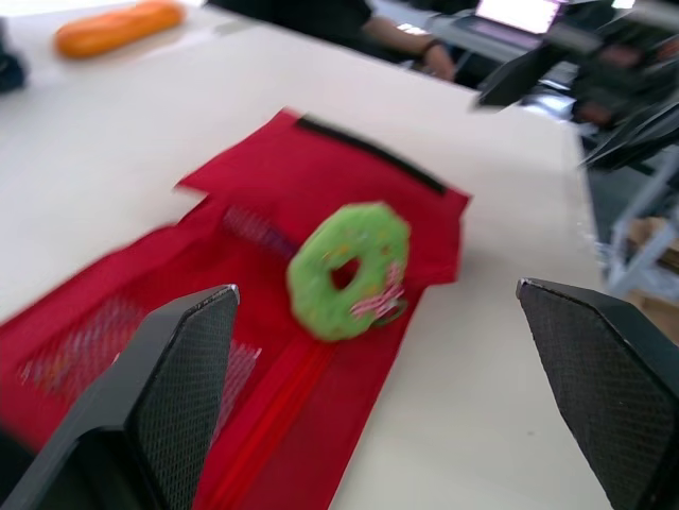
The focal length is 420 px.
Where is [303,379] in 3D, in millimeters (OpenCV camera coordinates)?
(-19, 61, 207)

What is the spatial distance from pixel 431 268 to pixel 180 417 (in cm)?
20.9

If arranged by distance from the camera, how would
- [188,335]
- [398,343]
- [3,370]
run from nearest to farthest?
[188,335], [3,370], [398,343]

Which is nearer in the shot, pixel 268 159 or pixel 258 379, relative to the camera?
pixel 258 379

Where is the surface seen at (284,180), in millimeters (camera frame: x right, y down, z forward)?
(-35, -47, 257)

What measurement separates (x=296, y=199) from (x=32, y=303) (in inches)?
5.74

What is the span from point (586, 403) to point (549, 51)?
263mm

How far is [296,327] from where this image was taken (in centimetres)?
22.8

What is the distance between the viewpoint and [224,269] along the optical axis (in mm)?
247

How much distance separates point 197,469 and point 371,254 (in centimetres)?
15.6

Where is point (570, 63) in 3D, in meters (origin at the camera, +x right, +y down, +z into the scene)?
(0.148, -0.125, 0.267)

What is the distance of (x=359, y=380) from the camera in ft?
0.719

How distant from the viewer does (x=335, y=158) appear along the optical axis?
0.288 m

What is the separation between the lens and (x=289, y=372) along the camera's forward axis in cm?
20.8

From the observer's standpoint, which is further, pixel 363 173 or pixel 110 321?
pixel 363 173

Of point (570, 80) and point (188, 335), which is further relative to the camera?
point (570, 80)

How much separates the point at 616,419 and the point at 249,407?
15.4 cm

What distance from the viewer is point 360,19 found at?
1.080 metres

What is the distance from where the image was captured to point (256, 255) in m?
0.257

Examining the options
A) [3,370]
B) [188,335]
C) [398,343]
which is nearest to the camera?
[188,335]

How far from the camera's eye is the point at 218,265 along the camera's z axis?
24.9 centimetres

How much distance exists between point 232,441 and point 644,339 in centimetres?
15.8

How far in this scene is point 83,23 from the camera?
18.64 inches
